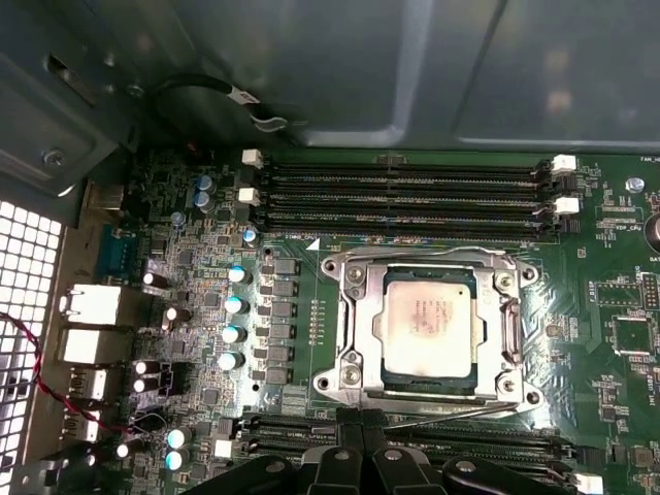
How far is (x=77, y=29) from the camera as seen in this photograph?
0.455 ft

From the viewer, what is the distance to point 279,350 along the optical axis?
190 millimetres

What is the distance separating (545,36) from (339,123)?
0.313 feet

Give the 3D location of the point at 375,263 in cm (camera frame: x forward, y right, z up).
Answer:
(19.7, 2.2, -0.5)

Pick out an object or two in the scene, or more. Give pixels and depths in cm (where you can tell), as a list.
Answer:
- green motherboard [608, 299]: 18.8 cm
- cpu cover [356, 299]: 19.4 cm
- thin wire locking lever [466, 414]

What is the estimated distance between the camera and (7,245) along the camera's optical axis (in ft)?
0.499

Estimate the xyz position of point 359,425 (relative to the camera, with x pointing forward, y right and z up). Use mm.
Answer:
(134, 10, -57)

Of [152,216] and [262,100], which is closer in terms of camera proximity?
[262,100]

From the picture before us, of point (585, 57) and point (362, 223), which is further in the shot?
point (362, 223)

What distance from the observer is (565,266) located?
19.2cm

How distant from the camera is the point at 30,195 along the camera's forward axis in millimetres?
161

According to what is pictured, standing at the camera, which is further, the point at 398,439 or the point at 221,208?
the point at 221,208

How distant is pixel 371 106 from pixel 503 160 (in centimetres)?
7.4

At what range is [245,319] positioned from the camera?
20.1 centimetres

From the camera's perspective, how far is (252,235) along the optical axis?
0.658ft

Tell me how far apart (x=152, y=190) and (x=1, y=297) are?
0.295 feet

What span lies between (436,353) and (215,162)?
0.491 feet

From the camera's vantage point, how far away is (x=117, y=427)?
0.189m
